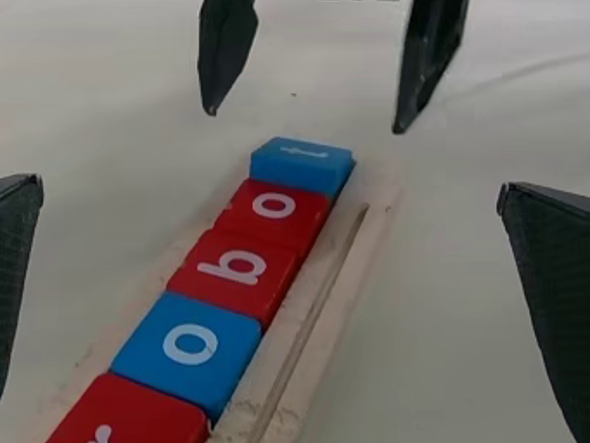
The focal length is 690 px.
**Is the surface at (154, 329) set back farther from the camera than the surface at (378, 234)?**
nope

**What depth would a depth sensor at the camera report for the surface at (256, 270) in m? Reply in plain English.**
Approximately 0.205 metres.

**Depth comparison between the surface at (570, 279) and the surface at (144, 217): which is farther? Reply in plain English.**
It would be the surface at (144, 217).

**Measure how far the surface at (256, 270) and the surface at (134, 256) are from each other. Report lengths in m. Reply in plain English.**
Around 0.048 metres.

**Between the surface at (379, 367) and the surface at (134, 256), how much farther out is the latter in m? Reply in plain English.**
The surface at (134, 256) is 0.034 metres farther back.

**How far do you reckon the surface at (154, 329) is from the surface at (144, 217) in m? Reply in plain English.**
Approximately 0.070 metres.

